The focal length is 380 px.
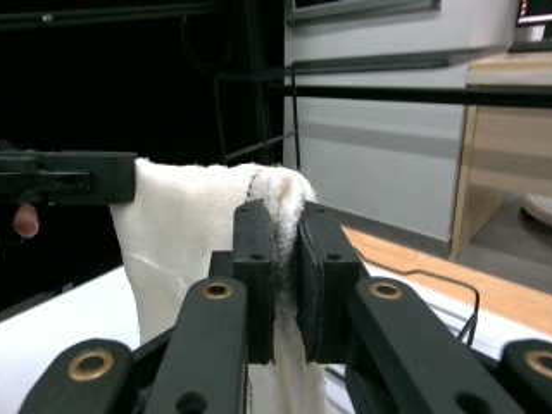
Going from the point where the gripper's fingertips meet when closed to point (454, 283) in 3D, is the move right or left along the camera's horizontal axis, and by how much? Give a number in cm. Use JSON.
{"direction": "right", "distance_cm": 22.1}

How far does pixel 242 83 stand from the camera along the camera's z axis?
1.509 metres

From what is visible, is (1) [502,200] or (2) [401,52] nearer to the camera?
(2) [401,52]

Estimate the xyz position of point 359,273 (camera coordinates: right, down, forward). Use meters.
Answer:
(0.017, 0.014, 0.079)

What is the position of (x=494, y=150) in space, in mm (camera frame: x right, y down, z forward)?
(740, -192, 1330)

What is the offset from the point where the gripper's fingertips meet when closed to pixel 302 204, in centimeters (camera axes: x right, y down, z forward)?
(0.8, -0.7, 0.1)

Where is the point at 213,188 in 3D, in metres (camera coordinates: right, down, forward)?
(-0.026, -0.007, 0.153)

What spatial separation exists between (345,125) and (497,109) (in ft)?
1.844

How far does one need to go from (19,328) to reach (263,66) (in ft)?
4.166

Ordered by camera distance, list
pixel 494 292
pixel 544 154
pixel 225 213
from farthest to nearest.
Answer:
pixel 544 154
pixel 494 292
pixel 225 213

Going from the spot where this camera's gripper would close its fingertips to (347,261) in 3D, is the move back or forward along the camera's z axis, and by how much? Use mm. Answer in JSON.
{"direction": "back", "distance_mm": 35}

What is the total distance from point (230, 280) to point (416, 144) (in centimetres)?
151.6

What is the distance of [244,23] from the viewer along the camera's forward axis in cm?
137.8

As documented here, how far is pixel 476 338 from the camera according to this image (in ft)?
1.244

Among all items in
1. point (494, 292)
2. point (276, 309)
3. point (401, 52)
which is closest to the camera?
point (276, 309)

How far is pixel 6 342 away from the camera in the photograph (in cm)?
40.7

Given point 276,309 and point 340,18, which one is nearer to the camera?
point 276,309

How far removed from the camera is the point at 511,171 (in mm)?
1319

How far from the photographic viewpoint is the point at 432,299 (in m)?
0.435

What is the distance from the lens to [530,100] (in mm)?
913

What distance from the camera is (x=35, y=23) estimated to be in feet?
3.202

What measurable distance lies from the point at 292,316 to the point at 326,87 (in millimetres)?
1272

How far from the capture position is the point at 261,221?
0.096m

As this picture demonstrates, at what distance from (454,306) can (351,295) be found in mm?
398

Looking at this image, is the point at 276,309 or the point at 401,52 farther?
the point at 401,52

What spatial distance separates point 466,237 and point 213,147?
112.6cm

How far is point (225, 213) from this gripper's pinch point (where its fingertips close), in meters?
0.038
